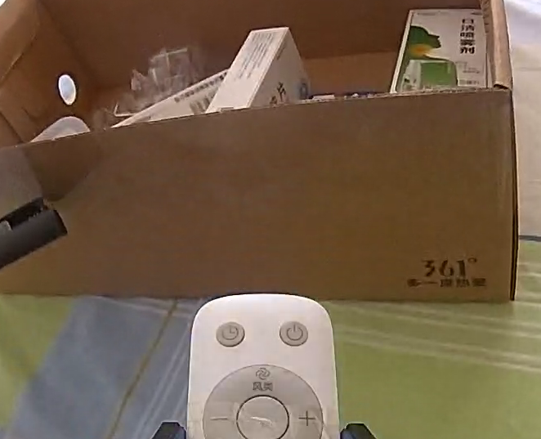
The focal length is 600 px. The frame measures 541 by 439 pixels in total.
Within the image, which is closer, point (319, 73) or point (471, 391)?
point (471, 391)

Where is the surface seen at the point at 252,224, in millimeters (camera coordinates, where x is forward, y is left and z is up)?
(276, 8, -2)

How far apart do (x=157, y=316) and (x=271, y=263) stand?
0.280ft

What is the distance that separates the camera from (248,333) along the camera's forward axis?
0.160 meters

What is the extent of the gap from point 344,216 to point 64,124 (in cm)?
22.8

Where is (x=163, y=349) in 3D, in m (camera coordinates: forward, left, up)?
(0.325, 0.059, -0.070)

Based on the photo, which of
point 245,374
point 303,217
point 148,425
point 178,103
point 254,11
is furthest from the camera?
point 254,11

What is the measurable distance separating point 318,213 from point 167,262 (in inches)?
3.79

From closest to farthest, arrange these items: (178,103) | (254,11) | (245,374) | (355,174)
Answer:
(245,374), (355,174), (178,103), (254,11)

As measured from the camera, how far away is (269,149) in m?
0.236

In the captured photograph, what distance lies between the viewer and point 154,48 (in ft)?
1.547

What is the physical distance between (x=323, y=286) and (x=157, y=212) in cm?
9.0

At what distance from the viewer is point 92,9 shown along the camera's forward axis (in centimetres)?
44.8

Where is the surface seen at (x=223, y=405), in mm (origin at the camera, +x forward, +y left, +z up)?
(146, 12, -46)

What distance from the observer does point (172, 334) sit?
0.330 metres

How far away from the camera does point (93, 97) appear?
1.678 ft

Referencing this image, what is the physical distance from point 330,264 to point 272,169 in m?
0.067

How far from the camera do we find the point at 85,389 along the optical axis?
32.1cm

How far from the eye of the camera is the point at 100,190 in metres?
0.278

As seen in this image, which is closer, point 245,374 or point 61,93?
point 245,374

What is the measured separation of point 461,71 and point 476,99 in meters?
0.144

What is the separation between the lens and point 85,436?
0.983ft
